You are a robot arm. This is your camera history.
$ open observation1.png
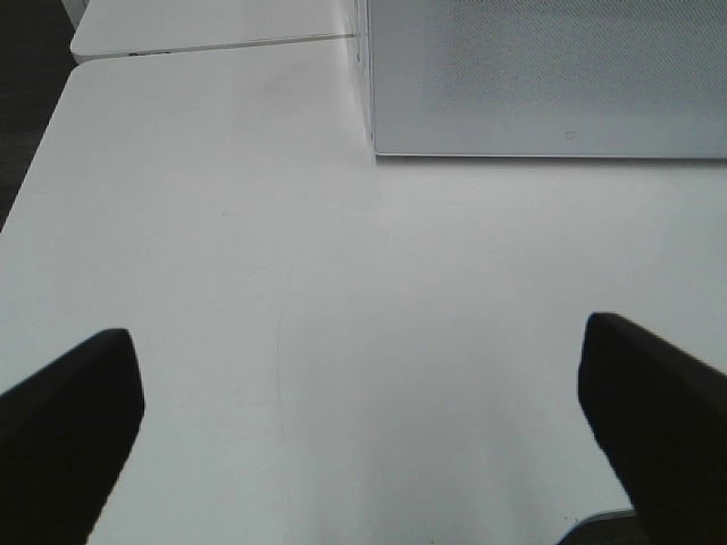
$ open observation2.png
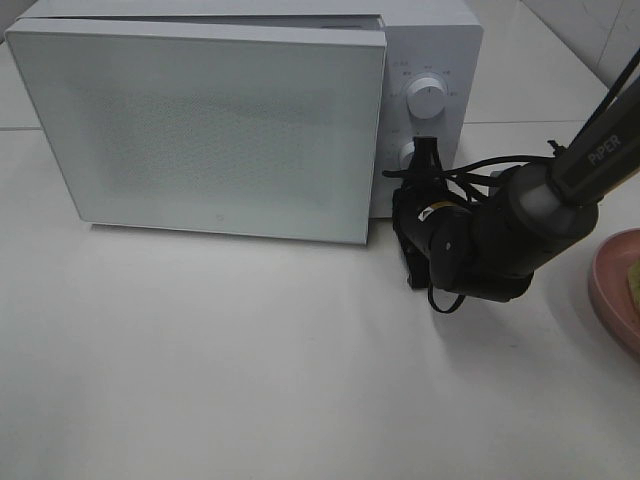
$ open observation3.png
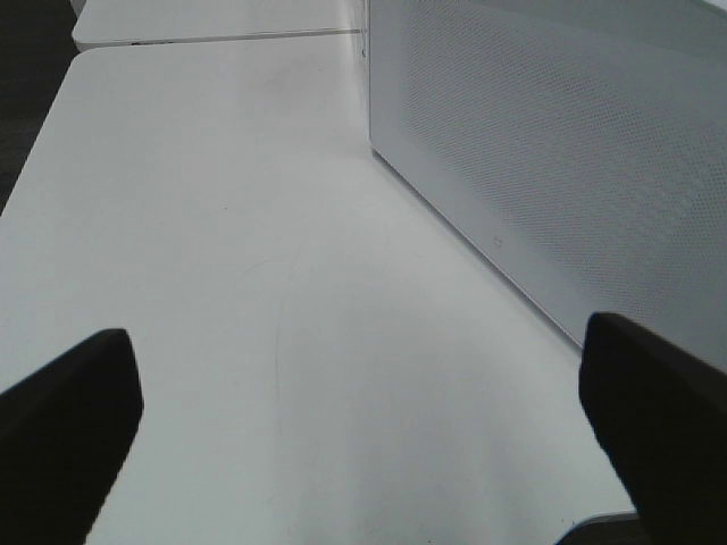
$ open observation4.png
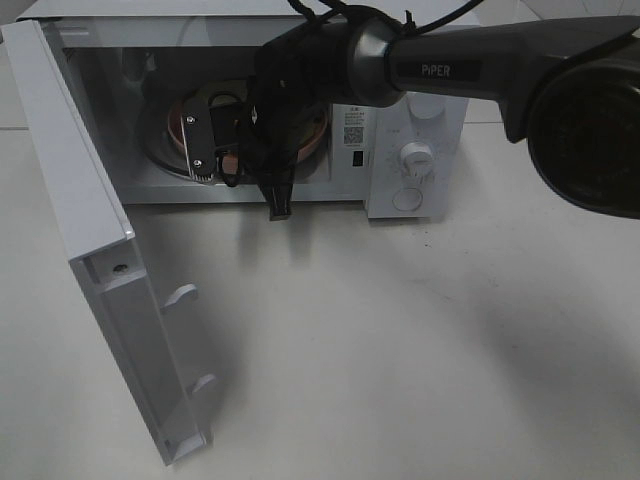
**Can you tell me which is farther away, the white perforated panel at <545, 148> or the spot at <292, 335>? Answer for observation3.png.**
the spot at <292, 335>

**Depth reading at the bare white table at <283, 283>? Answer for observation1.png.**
about 15.2in

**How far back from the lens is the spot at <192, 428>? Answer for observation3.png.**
about 14.2in

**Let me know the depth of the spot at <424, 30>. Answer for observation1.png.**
about 14.4in

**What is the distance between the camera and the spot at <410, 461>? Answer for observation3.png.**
about 13.5in

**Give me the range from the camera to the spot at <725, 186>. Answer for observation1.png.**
about 16.2in

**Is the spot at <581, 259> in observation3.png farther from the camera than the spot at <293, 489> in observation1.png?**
yes

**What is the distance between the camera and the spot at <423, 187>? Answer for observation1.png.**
about 17.3in

